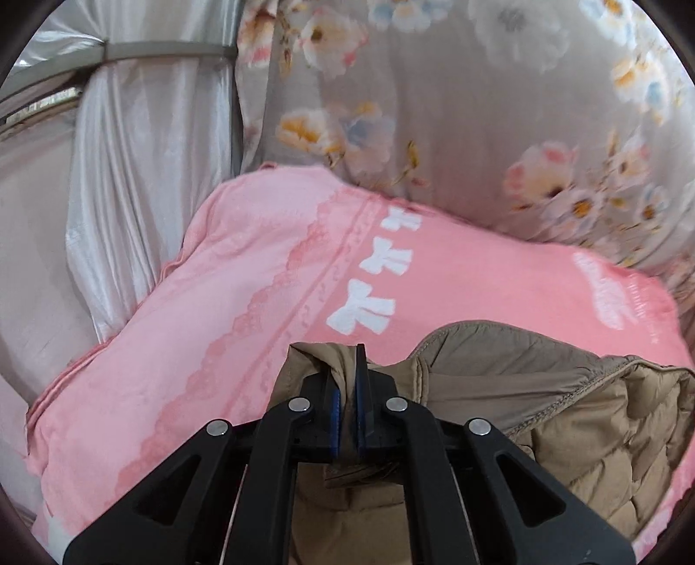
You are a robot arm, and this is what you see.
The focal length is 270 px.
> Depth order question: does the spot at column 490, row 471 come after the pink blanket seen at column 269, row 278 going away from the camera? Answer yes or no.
No.
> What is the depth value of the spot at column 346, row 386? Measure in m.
0.095 metres.
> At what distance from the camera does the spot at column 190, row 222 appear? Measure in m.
0.502 metres.
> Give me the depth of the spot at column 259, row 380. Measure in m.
0.305 metres.
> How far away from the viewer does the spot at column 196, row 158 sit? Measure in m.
0.472 metres.
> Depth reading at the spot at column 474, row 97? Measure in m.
0.391 metres.
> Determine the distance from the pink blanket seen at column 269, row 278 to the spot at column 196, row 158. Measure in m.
0.326 metres.
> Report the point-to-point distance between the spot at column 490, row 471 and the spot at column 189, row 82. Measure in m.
0.637 metres.
